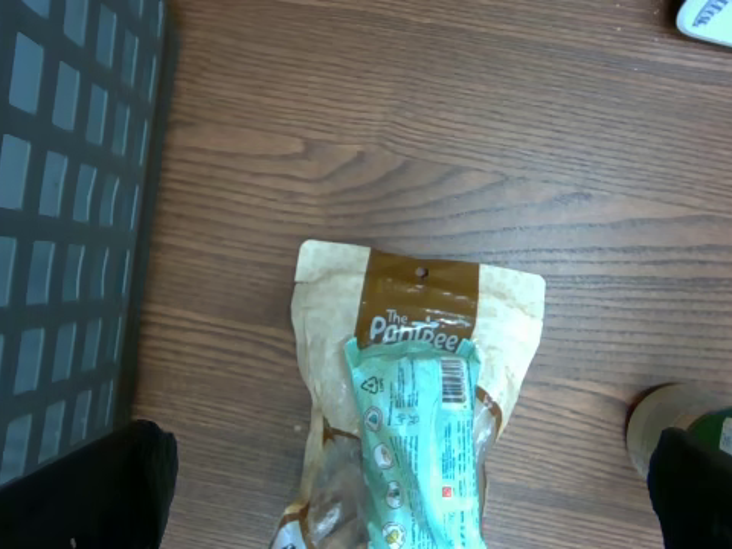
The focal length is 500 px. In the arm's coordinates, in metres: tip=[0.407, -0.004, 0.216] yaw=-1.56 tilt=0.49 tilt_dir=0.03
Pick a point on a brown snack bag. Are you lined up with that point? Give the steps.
Brown snack bag: pixel (377, 296)
Going straight down, the gripper lands at: (407, 348)
Offset right in the image ≈ -0.019 m
Offset up in the image ≈ 0.028 m
Image right, in the arm's axes = (cos(yaw), sin(yaw)) = (cos(-1.56), sin(-1.56)) = (0.011, -1.000)
Image up, in the arm's axes = (-sin(yaw), cos(yaw)) = (1.000, 0.011)
Move = offset right * image right + offset up * image up = -0.019 * (0.011, -1.000) + 0.028 * (1.000, 0.011) = (0.028, 0.019) m
Target = tip + move = (0.407, -0.004) + (0.028, 0.019) = (0.435, 0.015) m
Distance to move = sqrt(0.028^2 + 0.019^2) = 0.034 m
Lined up (within 0.02 m)? 0.034 >= 0.02, so no
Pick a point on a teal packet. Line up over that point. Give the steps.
Teal packet: pixel (414, 380)
Going straight down, the gripper lands at: (407, 348)
Offset right in the image ≈ 0.004 m
Offset up in the image ≈ -0.016 m
Image right, in the arm's axes = (cos(yaw), sin(yaw)) = (cos(-1.56), sin(-1.56)) = (0.011, -1.000)
Image up, in the arm's axes = (-sin(yaw), cos(yaw)) = (1.000, 0.011)
Move = offset right * image right + offset up * image up = 0.004 * (0.011, -1.000) + (-0.016) * (1.000, 0.011) = (-0.016, -0.004) m
Target = tip + move = (0.407, -0.004) + (-0.016, -0.004) = (0.391, -0.008) m
Distance to move = sqrt((-0.016)^2 + (-0.004)^2) = 0.016 m
Lined up before the move (within 0.02 m)? 0.016 < 0.02, so yes
